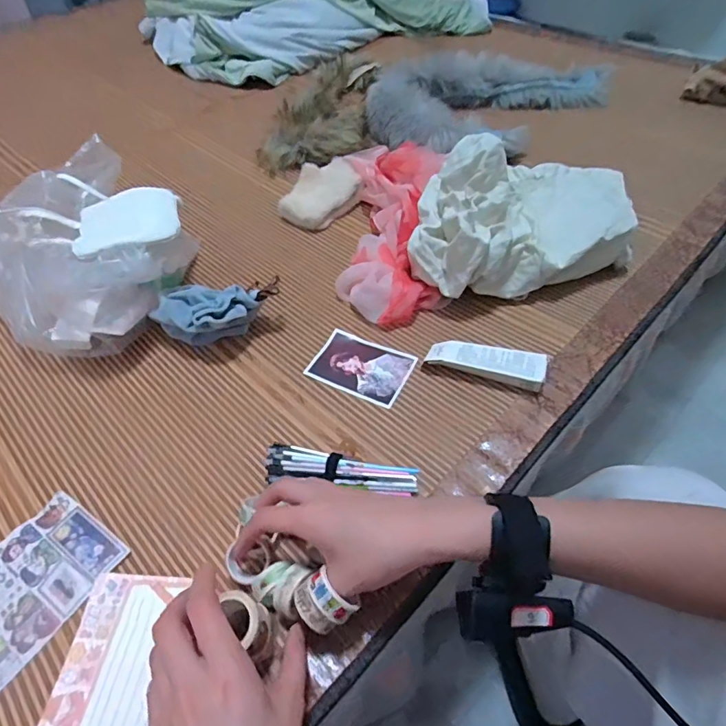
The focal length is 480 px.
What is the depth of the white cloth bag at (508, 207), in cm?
57.9
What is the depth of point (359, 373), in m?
0.527
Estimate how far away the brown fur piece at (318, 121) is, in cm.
89.3
